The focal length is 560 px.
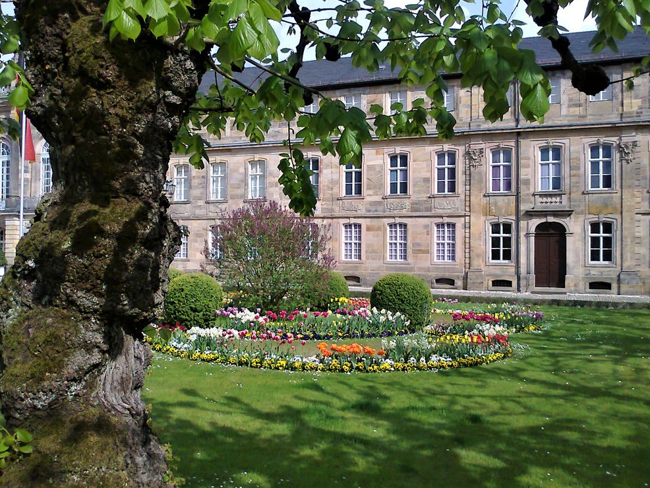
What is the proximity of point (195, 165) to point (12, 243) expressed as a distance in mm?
33777

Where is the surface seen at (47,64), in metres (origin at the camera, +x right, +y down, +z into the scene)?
(-1.26, -0.82, 2.53)

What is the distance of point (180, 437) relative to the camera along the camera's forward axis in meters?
5.15

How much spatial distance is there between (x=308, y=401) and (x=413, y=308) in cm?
605

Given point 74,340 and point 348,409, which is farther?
point 348,409

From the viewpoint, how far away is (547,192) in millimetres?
22826

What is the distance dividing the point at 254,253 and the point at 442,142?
1359cm

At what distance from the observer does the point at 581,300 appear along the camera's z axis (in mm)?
18047

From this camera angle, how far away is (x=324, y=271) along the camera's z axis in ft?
44.7

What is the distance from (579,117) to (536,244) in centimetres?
535

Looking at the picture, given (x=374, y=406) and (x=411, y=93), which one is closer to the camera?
(x=374, y=406)

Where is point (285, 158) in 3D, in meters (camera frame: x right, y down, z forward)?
(-0.35, -0.74, 4.84)

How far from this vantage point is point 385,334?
37.2ft

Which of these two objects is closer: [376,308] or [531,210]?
[376,308]

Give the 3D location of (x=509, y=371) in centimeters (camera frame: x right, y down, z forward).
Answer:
(273, 189, 826)

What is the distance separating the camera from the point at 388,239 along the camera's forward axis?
24822mm

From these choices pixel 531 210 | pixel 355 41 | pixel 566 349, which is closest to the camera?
pixel 355 41

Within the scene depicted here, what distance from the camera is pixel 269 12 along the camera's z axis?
6.39 ft

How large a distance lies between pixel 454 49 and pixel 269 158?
943 inches

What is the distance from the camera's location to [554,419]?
19.7 ft

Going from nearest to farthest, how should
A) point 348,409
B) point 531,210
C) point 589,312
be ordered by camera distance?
1. point 348,409
2. point 589,312
3. point 531,210

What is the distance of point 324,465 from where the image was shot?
4.60 metres

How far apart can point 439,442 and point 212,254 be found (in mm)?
10115
